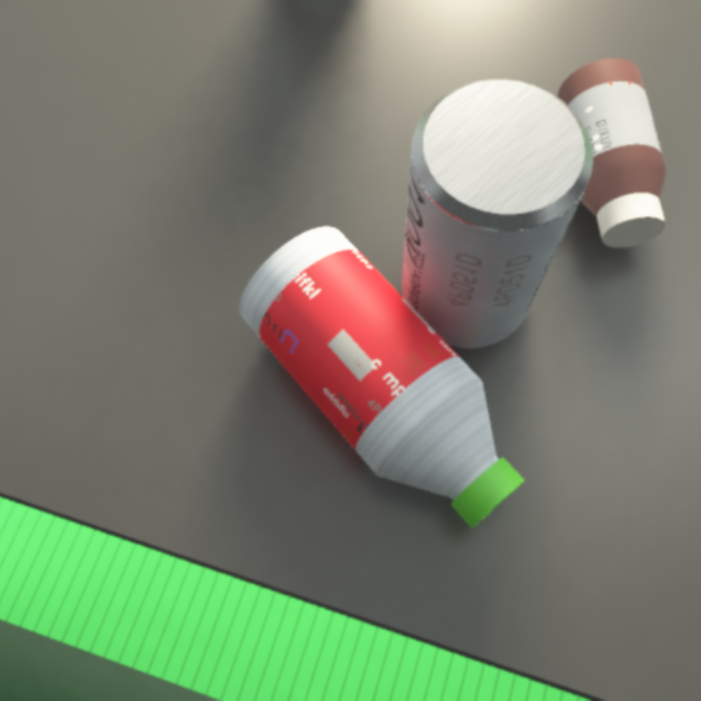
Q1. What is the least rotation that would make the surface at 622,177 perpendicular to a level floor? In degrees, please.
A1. Approx. 57°

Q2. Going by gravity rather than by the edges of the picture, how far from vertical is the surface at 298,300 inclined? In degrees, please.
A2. Approx. 68°

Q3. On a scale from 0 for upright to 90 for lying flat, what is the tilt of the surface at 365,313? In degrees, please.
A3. Approx. 79°

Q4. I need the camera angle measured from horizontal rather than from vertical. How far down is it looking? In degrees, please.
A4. Approx. 69°

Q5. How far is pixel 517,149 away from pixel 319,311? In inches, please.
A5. Approx. 4.1 inches

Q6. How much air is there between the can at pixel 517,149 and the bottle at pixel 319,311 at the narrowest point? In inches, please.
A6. Approx. 0.2 inches

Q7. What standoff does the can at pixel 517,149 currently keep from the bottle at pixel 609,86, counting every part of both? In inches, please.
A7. Approx. 1.5 inches

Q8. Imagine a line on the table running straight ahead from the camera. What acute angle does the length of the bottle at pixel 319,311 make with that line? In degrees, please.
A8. Approx. 35°

